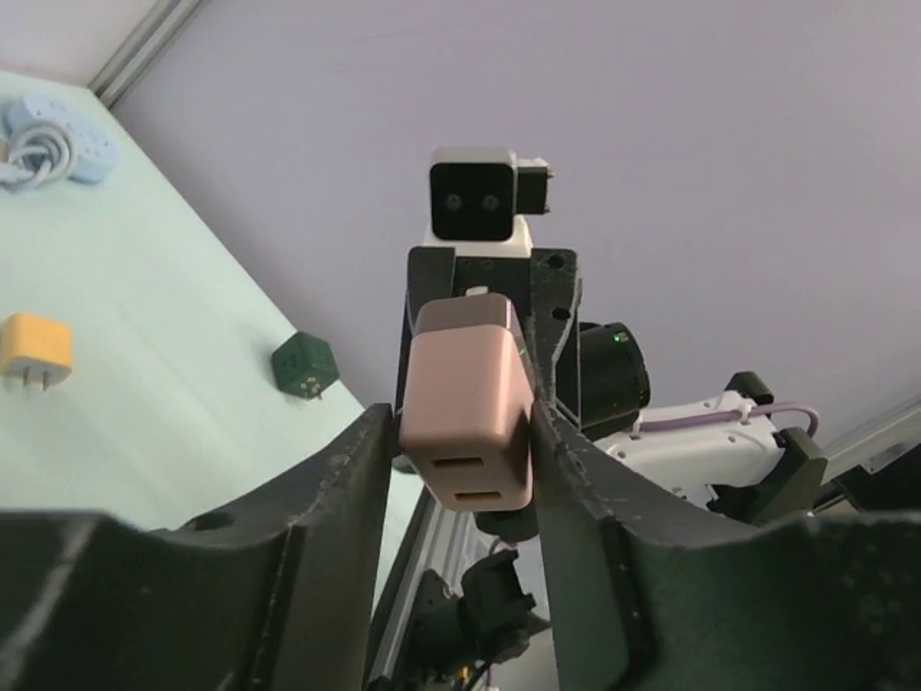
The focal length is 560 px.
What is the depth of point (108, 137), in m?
0.648
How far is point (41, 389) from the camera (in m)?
0.425
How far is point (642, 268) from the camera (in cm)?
76.9
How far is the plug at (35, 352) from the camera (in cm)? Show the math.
Physical size ≈ 5.0 cm
Edge pixels: (35, 315), (35, 380)
Apparent size = 380 − 315 = 65 px
Distance = focal length × physical size / apparent size = 560 × 5.0 / 65 = 43.1 cm
